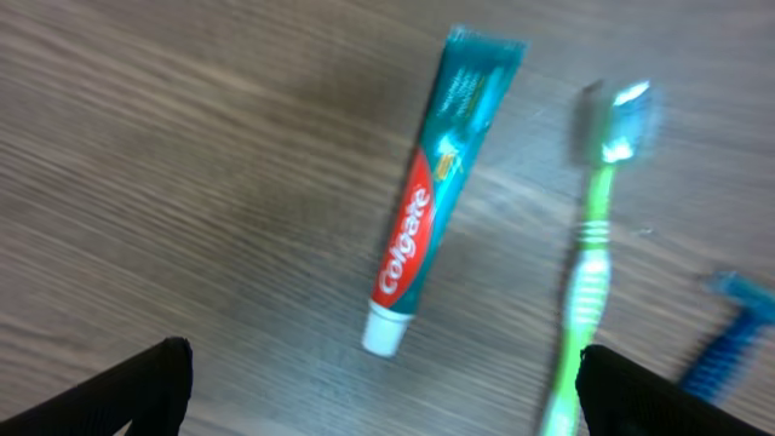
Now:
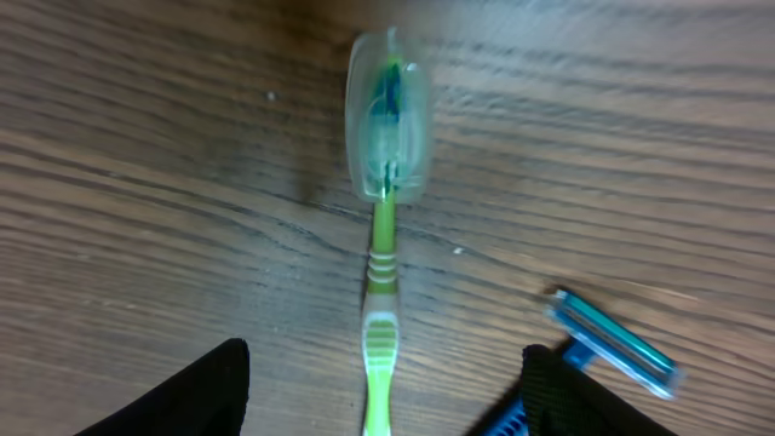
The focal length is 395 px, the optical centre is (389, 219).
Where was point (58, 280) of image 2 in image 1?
[345, 232]
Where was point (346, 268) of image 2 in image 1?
[560, 239]
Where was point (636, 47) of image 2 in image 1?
[767, 96]
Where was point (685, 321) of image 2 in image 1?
out of view
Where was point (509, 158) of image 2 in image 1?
[683, 162]
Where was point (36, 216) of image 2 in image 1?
[354, 181]
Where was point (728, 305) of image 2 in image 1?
out of view
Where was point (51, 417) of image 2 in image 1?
[276, 367]
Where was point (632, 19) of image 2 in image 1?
[763, 80]
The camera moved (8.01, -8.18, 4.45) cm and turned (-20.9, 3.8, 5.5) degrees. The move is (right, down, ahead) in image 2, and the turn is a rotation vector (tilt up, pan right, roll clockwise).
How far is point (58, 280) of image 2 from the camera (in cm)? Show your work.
Match in image 1: (345, 232)
Lens distortion: small
Corrected for the turn = (345, 232) rotated by (20.9, -3.8, -5.5) degrees = (309, 88)
Disparity in x = 309 - 58 = 251 px
Pixels from centre = 309 - 389 = -80 px
Depth = (focal length × move right - pixels from centre × move ahead) / disparity = (395 × 8.01 - (-80) × 4.45) / 251 = (3163.95 - (-356)) / 251 = 3519.95 / 251 = 14.0 cm
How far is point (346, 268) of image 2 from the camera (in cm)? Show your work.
Match in image 1: (560, 239)
Lens distortion: small
Corrected for the turn = (560, 239) rotated by (20.9, -3.8, -5.5) degrees = (532, 76)
Disparity in y = 76 - 268 = -192 px
Pixels from centre = 76 - 219 = -143 px
Depth = (focal length × move down - pixels from centre × move ahead) / disparity = (395 × (-8.18) - (-143) × 4.45) / (-192) = (-3231.1 - (-636.35)) / (-192) = -2594.75 / (-192) = 13.5 cm
